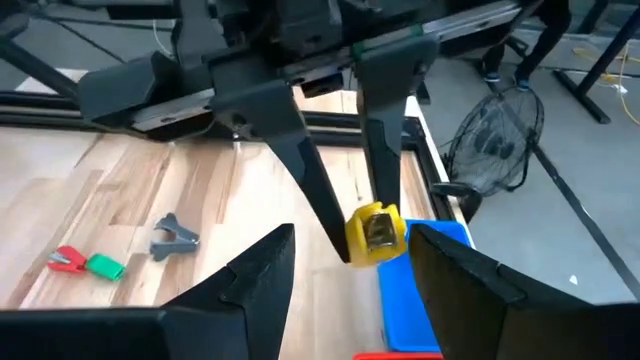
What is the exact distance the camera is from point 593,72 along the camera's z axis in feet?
8.88

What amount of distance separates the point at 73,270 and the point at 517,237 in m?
1.76

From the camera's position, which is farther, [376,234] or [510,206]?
[510,206]

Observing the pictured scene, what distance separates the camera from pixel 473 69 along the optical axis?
2.91 metres

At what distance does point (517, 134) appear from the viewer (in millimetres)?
1547

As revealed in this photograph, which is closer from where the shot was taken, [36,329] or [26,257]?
[36,329]

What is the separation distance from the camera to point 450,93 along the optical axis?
2554 mm

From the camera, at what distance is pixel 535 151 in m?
2.14

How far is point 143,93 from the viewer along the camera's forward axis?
0.382ft

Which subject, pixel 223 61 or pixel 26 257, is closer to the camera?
pixel 223 61

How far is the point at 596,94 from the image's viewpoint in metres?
2.85

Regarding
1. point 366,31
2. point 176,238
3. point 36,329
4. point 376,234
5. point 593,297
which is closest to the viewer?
point 36,329

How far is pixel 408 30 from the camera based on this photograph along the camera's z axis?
12.5cm

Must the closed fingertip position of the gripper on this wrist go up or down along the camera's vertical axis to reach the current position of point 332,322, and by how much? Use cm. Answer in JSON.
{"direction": "down", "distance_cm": 14.3}

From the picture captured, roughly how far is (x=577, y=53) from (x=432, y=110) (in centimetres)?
235.1

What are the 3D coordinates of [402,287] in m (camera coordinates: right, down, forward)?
(0.095, 0.134, 0.400)

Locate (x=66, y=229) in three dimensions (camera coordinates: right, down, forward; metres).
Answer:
(-0.332, 0.063, 0.406)

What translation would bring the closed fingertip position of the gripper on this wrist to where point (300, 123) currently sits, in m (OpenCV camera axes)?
(-0.020, -0.040, 0.015)

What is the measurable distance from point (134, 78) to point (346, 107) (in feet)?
1.86

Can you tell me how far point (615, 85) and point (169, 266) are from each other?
4065 millimetres

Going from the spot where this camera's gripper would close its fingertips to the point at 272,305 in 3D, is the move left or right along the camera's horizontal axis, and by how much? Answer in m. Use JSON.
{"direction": "left", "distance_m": 0.023}

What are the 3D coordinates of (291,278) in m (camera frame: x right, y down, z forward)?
(-0.010, 0.029, 0.096)

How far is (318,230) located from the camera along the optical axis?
447 millimetres

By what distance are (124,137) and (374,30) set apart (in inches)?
21.27

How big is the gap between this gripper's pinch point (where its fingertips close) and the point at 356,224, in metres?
0.004

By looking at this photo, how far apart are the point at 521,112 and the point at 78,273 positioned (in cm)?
171.4

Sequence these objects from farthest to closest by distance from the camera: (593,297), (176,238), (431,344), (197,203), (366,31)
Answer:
1. (593,297)
2. (197,203)
3. (176,238)
4. (431,344)
5. (366,31)
